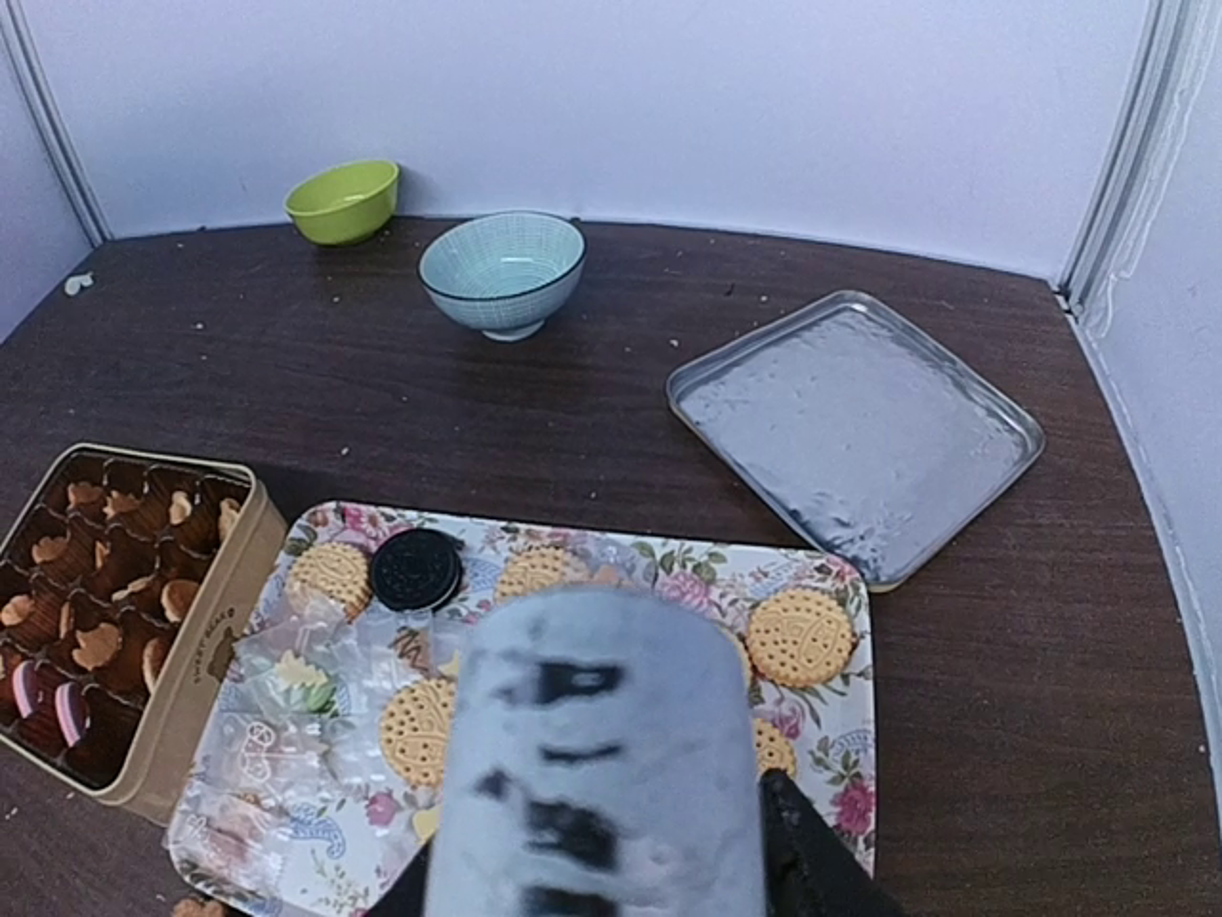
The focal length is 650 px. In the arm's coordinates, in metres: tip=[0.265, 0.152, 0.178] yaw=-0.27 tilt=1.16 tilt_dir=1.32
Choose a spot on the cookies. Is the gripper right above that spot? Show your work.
Cookies: at (800, 637)
Spot straight below the gripper: (631, 801)
Error right in the picture ≈ 0.069 m
Error up in the picture ≈ 0.103 m
Picture right, in the arm's axes = (cos(yaw), sin(yaw)) = (cos(-0.27), sin(-0.27)) = (0.964, -0.267)
Picture up, in the arm's axes = (-sin(yaw), cos(yaw)) = (0.267, 0.964)
Move = error right × picture right + error up × picture up = 0.069 × (0.964, -0.267) + 0.103 × (0.267, 0.964) = (0.094, 0.081) m
New position = tip + move = (0.265, 0.152) + (0.094, 0.081) = (0.359, 0.233) m
Distance to move = √(0.094² + 0.081²) = 0.124 m
Lined up (within 0.02 m)? 0.124 ≥ 0.02, so no
